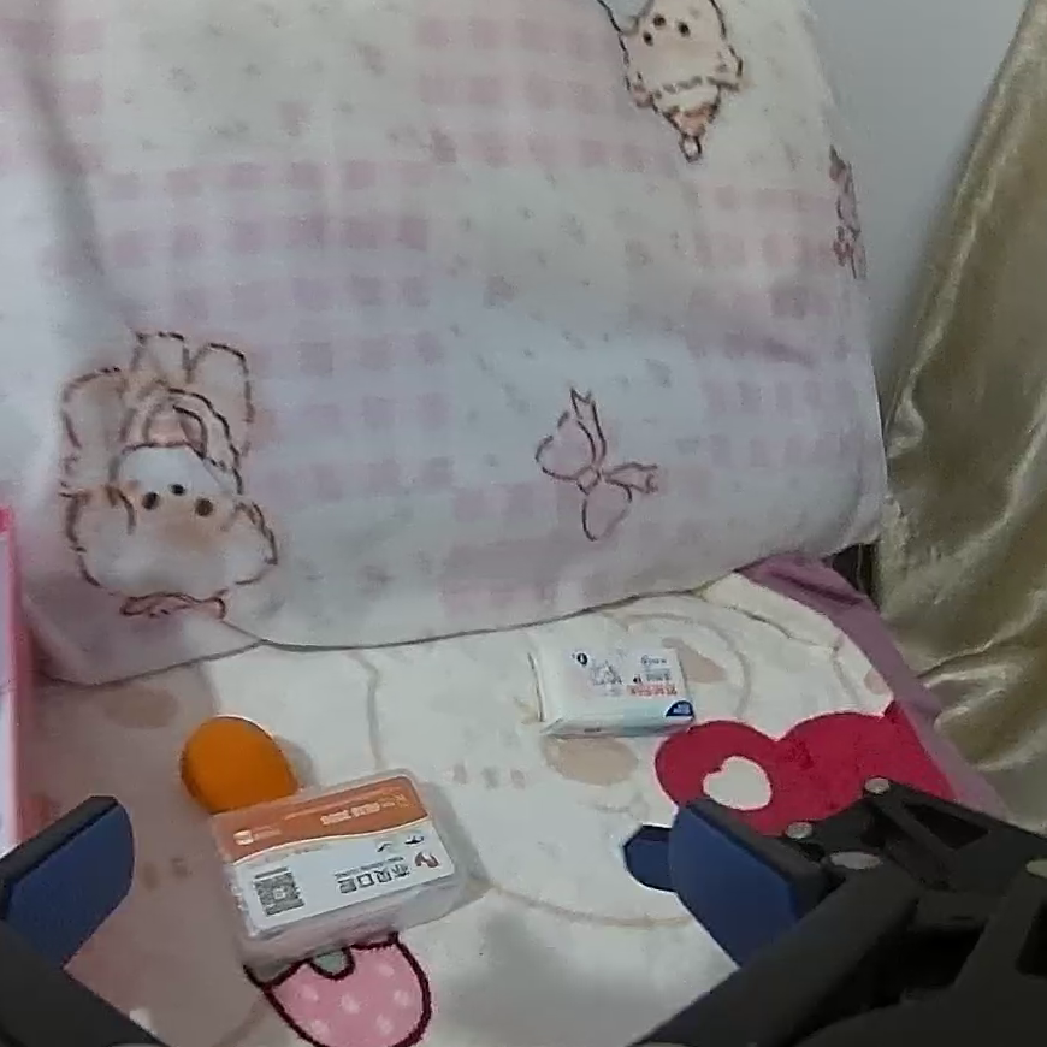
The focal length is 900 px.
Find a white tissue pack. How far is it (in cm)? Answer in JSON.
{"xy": [613, 690], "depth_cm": 43.1}
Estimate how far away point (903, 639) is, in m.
0.829
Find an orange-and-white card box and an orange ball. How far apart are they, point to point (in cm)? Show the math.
Orange-and-white card box: at (342, 864), depth ≈ 32.6 cm
Orange ball: at (236, 762), depth ≈ 34.8 cm
Offset in the image plane ≈ 5.5 cm
Depth offset = 34.8 − 32.6 = 2.2 cm
Straight-line distance = √(offset in the image plane² + depth offset²) = √(5.5² + 2.2²) = 5.9 cm
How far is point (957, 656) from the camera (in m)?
0.773
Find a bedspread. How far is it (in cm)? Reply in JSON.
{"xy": [504, 808], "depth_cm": 39.3}
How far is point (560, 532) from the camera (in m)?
0.450
